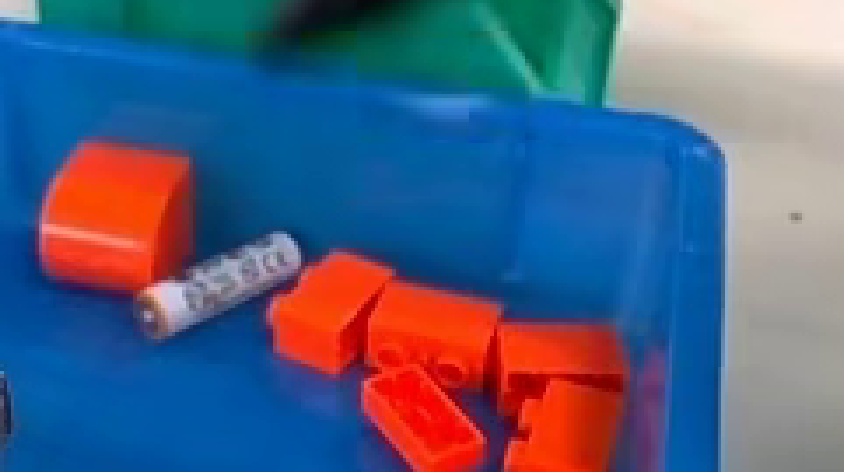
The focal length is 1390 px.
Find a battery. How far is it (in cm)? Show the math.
Position in the image: (243, 274)
Edges: (137, 322), (296, 248)
Apparent size = sqrt((296 - 137)**2 + (322 - 248)**2) = 175 px
Physical size ~ 4.5 cm
Distance = focal length * physical size / apparent size = 1390 * 4.5 / 175 = 35.7 cm
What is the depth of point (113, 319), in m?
0.349
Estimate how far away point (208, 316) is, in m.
0.345
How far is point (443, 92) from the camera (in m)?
0.339
